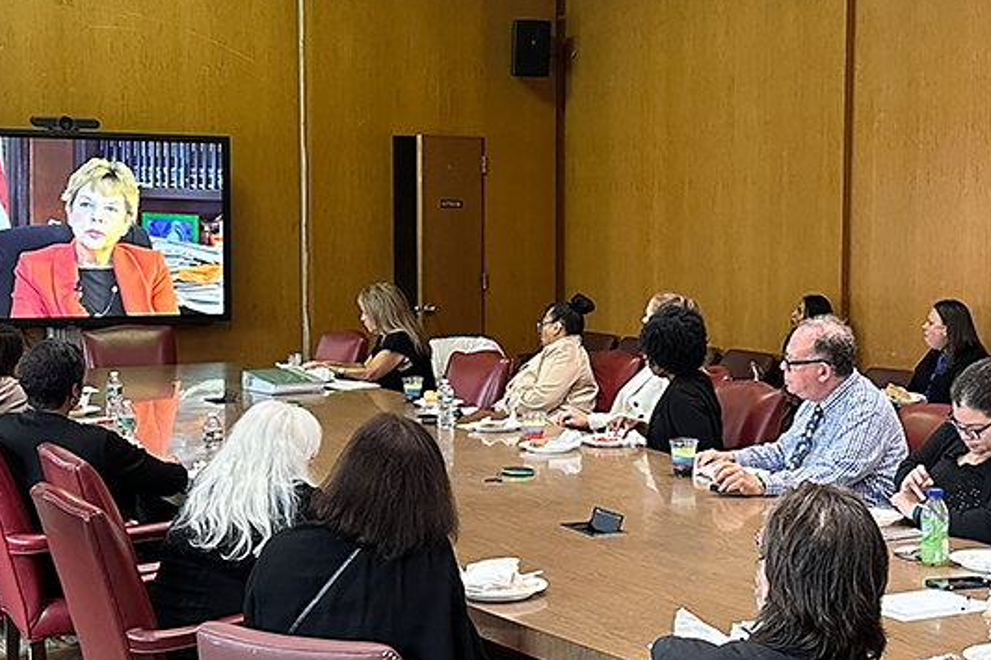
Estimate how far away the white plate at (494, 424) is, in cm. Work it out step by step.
Opposite edges: (461, 425), (521, 424)
Physical size ≈ 24.4 cm
Size in the image = √((521 - 461)² + (425 - 424)²) = 60 px
Focal length ≈ 1510 px
Depth = focal length · physical size / size in the image = 1510 · 24.4 / 60 = 614.1 cm
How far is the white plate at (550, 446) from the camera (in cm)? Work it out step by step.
Opposite edges: (523, 451), (582, 442)
Physical size ≈ 22.0 cm
Size in the image = √((582 - 523)² + (451 - 442)²) = 60 px
Depth = focal length · physical size / size in the image = 1510 · 22.0 / 60 = 553.7 cm
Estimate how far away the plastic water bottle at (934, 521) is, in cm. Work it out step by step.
Opposite edges: (934, 486), (934, 566)
Physical size ≈ 19.3 cm
Size in the image = 566 - 486 = 80 px
Depth = focal length · physical size / size in the image = 1510 · 19.3 / 80 = 364.3 cm
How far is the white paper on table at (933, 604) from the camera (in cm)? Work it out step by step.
Opposite edges: (882, 615), (985, 602)
Physical size ≈ 22.6 cm
Size in the image = √((985 - 882)² + (615 - 602)²) = 104 px
Depth = focal length · physical size / size in the image = 1510 · 22.6 / 104 = 328.1 cm
